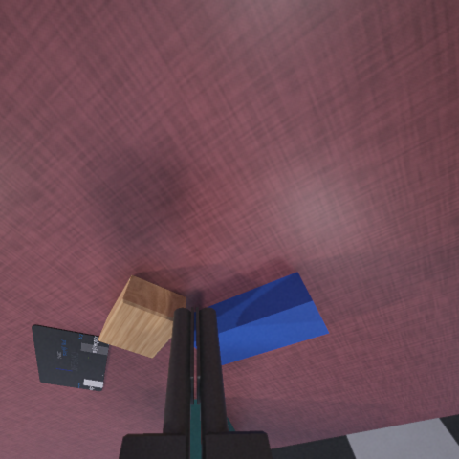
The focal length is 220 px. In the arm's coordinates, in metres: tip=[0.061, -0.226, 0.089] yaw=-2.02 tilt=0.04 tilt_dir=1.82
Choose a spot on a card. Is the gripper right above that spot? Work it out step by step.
Card: pixel (70, 358)
Spot straight below the gripper: (196, 286)
Offset right in the image ≈ -0.099 m
Offset up in the image ≈ -0.080 m
Image right, in the arm's axes = (cos(yaw), sin(yaw)) = (cos(-2.02), sin(-2.02)) = (-0.434, -0.901)
Image up, in the arm's axes = (-sin(yaw), cos(yaw)) = (0.901, -0.434)
Move = offset right × image right + offset up × image up = -0.099 × (-0.434, -0.901) + (-0.080) × (0.901, -0.434) = (-0.029, 0.124) m
Target = tip + move = (0.061, -0.226) + (-0.029, 0.124) = (0.032, -0.102) m
Distance to move = √((-0.029)² + 0.124²) = 0.127 m
Lined up (within 0.02 m)? 0.127 ≥ 0.02, so no
